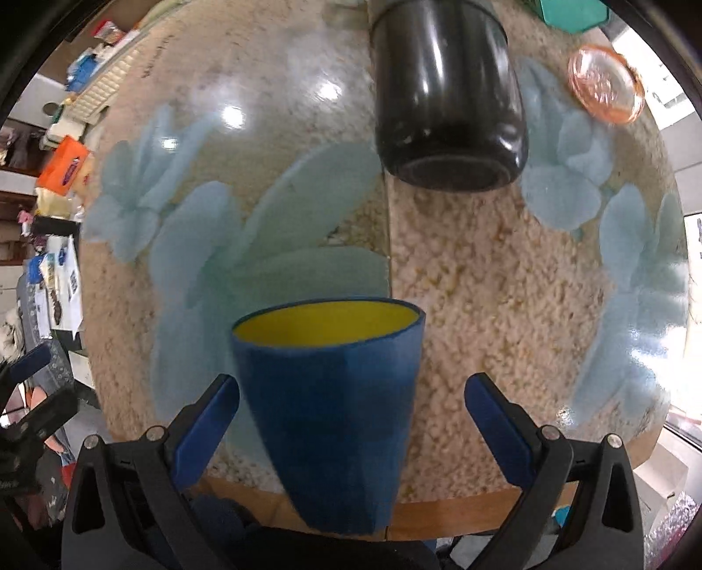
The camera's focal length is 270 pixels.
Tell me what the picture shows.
The picture shows a blue tapered cup between two gripper fingers, with a shiny black cylindrical container and a small orange-rimmed dish farther back on a speckled, flower-patterned table.

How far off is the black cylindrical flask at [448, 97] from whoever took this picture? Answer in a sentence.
It's about 0.072 meters away.

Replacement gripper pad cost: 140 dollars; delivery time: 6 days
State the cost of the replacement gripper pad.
The replacement gripper pad costs 140 dollars.

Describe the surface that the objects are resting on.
The objects are on a speckled brown tabletop decorated with pale blue-green flower shapes.

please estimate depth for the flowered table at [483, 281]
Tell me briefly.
Maybe 0.132 meters.

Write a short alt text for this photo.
A robot gripper's two fingers reach toward a blue cup with a yellow interior on a floral-patterned table.

